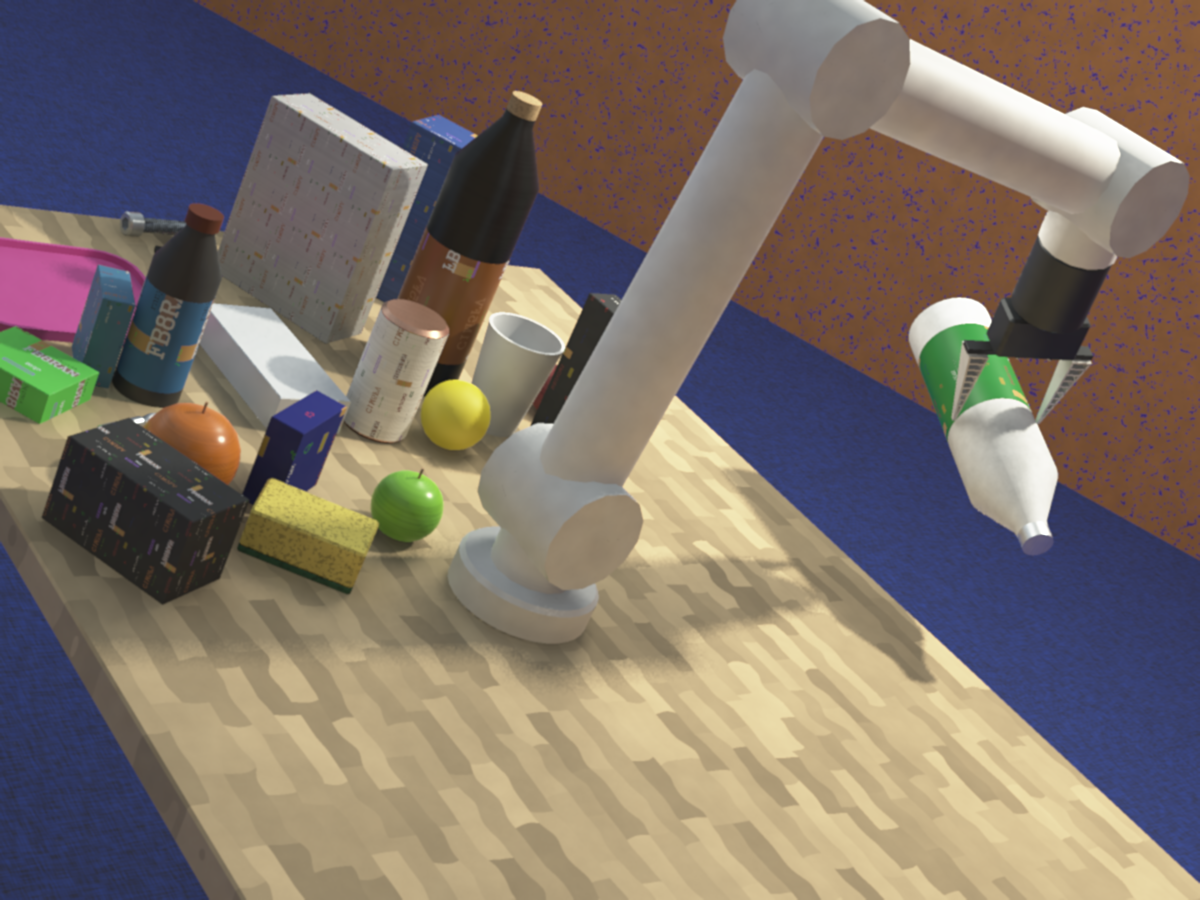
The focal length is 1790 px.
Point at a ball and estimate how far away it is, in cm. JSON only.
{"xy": [455, 415], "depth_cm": 167.1}
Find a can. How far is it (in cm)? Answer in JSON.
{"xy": [394, 370], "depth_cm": 162.9}
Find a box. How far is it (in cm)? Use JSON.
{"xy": [144, 509], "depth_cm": 129.2}
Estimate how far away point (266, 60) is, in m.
5.081
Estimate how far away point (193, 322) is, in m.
1.524
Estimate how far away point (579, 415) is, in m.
1.422
